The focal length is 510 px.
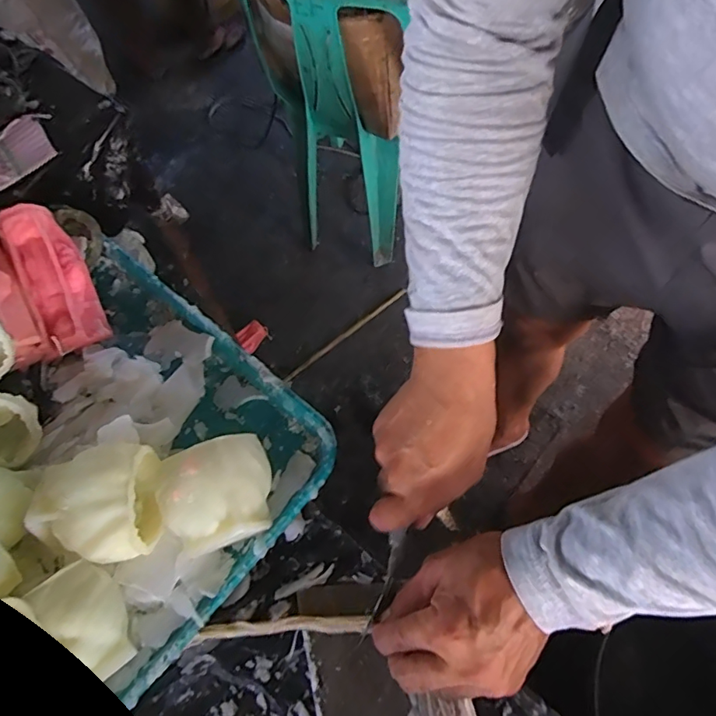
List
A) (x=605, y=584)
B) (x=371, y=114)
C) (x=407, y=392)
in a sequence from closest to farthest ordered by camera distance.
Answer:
(x=605, y=584) < (x=407, y=392) < (x=371, y=114)

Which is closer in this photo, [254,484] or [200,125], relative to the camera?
[254,484]

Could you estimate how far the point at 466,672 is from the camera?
299 millimetres

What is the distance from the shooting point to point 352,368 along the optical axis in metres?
1.238

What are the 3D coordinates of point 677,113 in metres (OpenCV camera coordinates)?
(0.184, -0.141, 0.292)

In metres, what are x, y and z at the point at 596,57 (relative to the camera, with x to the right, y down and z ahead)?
(0.188, -0.236, 0.399)

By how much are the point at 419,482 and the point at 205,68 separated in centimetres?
177.9

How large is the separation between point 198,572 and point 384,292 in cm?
100.0

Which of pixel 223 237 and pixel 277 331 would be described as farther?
pixel 223 237

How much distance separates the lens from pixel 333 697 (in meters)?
0.357

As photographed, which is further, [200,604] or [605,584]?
[200,604]

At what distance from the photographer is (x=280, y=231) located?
151.3cm

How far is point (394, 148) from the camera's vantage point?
44.01 inches

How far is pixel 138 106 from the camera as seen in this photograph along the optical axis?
5.385 ft

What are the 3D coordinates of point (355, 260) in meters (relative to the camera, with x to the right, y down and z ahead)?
(-0.007, -0.260, 1.349)

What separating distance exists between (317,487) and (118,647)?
0.170 m

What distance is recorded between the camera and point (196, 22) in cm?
174.3

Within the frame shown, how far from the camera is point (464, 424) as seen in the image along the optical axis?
366 mm

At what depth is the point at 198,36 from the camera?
5.825 ft

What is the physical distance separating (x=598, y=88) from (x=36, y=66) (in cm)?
62.9

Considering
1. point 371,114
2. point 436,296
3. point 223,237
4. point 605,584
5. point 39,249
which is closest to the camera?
point 605,584

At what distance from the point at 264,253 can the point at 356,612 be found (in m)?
1.253

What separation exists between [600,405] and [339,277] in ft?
2.296
